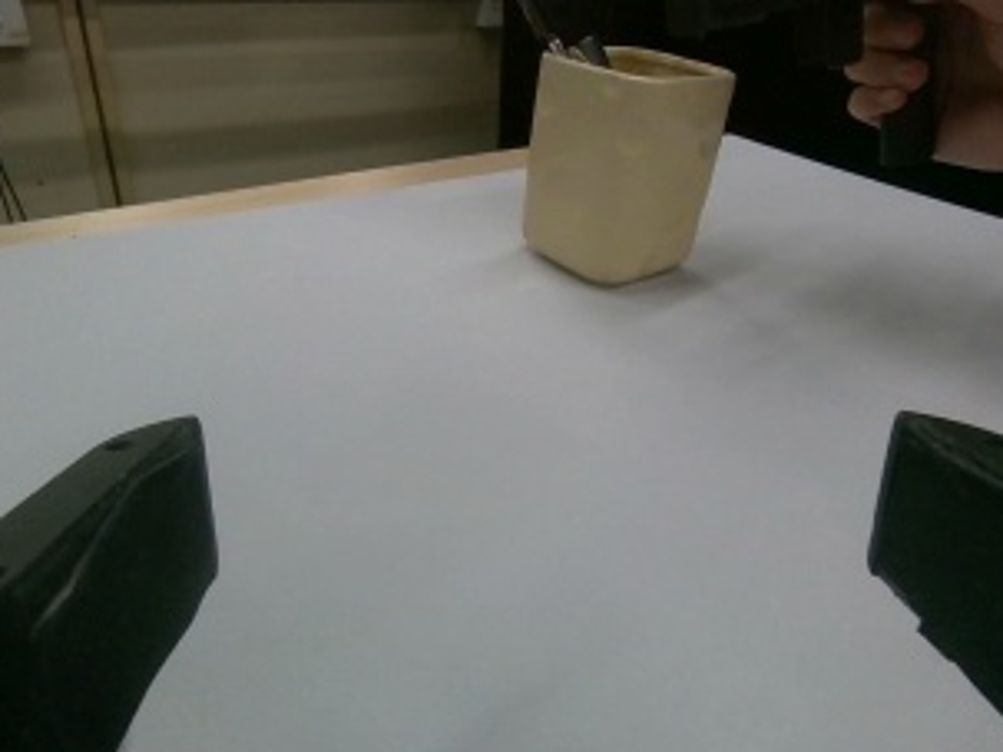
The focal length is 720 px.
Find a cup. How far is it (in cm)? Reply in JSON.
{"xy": [627, 157], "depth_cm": 35.0}
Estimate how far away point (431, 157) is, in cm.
186.2
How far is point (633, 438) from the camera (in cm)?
28.6
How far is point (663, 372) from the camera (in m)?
0.328
